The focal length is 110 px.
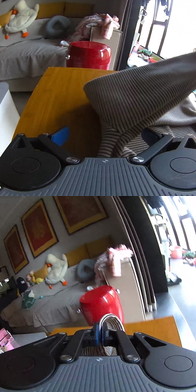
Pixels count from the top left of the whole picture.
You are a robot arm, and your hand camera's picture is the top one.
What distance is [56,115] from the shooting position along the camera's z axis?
0.196 meters

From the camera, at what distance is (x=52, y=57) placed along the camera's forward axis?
768 mm

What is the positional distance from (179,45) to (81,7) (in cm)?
223.2

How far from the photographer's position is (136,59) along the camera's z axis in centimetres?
250.6

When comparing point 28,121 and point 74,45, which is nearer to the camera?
point 28,121

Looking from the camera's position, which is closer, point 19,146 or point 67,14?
point 19,146

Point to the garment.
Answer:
(142, 93)

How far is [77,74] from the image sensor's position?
32.9 centimetres

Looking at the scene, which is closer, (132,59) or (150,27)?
(132,59)

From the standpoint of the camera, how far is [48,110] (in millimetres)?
203

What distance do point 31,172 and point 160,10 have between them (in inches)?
145.12

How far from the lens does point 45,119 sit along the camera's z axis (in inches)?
7.31

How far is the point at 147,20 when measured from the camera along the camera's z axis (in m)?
2.781

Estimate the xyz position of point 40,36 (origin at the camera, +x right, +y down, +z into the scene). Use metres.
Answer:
(-0.697, -0.737, 1.089)

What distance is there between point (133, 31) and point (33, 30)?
1.258m

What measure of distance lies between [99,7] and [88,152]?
1675mm

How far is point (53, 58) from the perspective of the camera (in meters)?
0.773

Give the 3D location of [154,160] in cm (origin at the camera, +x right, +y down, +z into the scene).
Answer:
(3.4, 3.8, 5.5)
